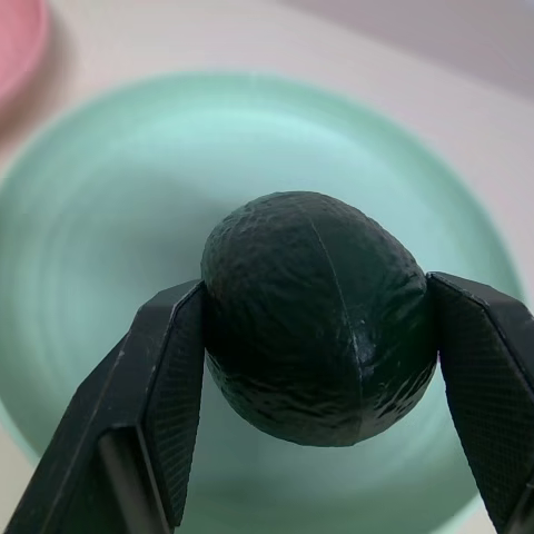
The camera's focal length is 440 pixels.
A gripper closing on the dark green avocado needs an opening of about 46 millimetres.
